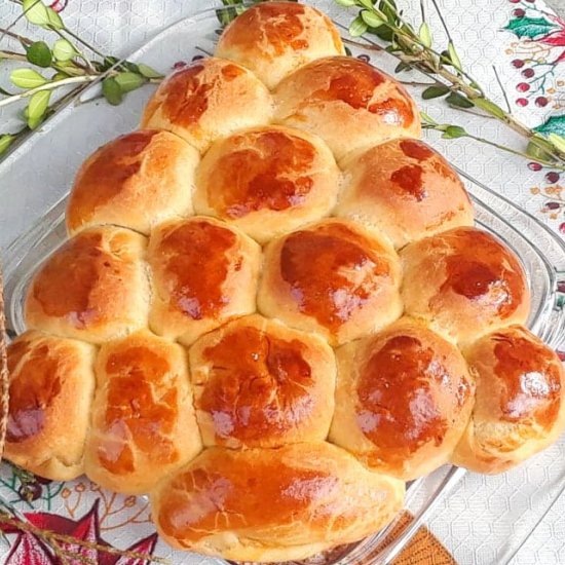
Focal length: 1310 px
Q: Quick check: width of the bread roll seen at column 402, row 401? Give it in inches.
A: 2.5 in.
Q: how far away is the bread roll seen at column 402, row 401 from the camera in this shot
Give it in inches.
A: 23.7 in.
